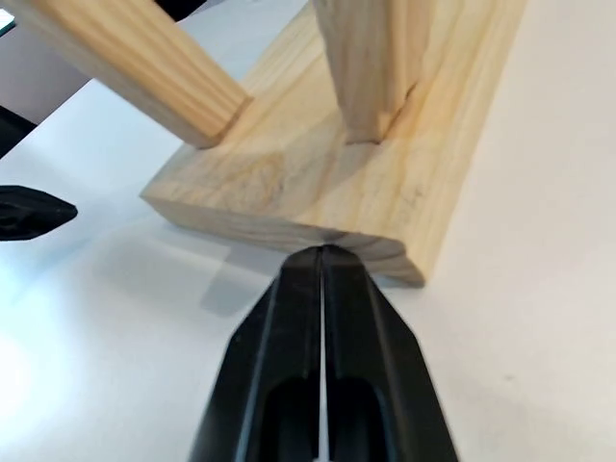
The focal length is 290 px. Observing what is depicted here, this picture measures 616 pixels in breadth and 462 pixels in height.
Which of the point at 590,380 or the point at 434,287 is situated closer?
the point at 590,380

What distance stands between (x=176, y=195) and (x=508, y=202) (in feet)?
0.45

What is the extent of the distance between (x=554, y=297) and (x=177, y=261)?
14.9 cm

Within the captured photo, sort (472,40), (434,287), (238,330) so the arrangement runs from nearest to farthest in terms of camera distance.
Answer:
(238,330)
(434,287)
(472,40)

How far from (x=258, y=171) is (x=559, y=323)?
0.356 ft

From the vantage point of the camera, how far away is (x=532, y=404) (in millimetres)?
66

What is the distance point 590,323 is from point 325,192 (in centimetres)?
7.6

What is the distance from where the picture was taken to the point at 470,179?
0.334 feet

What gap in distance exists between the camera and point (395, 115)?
3.80 inches

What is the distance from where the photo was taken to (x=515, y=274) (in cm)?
8.1

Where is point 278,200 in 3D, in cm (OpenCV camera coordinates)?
(-1.2, -1.6, 10.3)

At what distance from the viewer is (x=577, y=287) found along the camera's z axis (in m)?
0.07

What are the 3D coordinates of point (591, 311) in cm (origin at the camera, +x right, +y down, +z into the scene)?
(6.8, 1.6, 7.1)

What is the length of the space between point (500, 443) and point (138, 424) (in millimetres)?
113

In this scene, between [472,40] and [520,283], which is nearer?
[520,283]

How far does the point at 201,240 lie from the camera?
0.15 meters

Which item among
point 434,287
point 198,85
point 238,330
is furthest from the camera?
point 198,85

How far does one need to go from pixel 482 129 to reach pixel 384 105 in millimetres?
48

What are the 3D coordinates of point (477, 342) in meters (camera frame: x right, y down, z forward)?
(0.043, 0.025, 0.077)

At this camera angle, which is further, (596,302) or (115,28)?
(115,28)

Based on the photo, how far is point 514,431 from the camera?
6.5 centimetres

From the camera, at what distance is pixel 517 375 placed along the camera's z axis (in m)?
0.07

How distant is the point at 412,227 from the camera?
79mm
